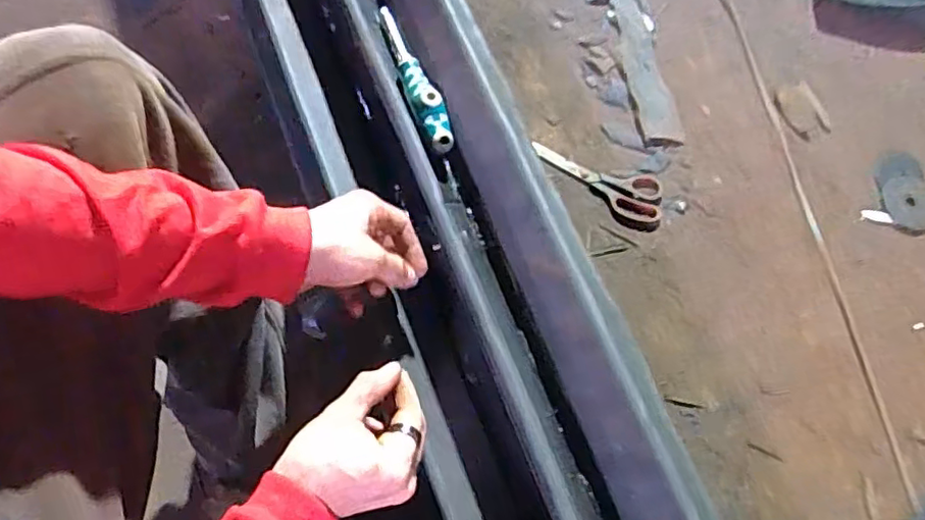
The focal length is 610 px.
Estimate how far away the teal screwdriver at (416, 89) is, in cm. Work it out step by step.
Opposite edges: (383, 6), (448, 153)
True size parallel to the image plane ~ 15.1 cm
Size in the image = sqrt((448 - 383)**2 + (153 - 6)**2) = 161 px
Depth = focal length * true size / size in the image = 610 * 15.1 / 161 = 57.2 cm
